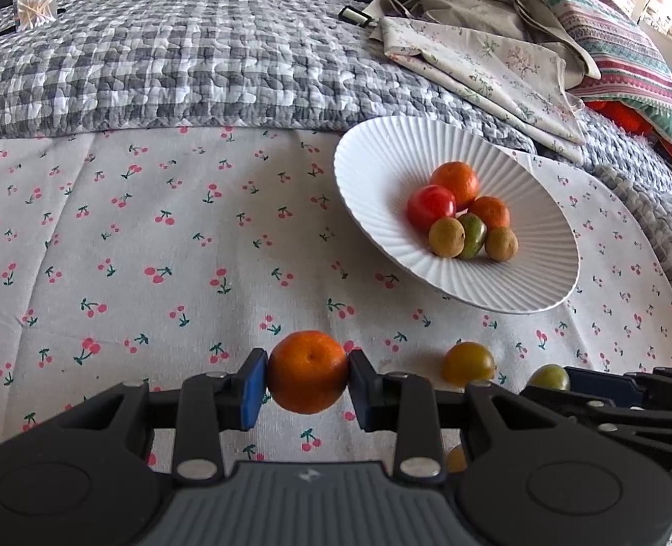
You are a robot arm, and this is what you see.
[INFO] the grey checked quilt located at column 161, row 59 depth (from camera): 11.5 inches.
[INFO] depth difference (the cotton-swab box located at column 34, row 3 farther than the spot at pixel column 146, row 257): 2.4 inches.
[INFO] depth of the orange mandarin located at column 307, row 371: 5.3 inches.
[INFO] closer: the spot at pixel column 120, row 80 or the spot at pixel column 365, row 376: The spot at pixel column 365, row 376.
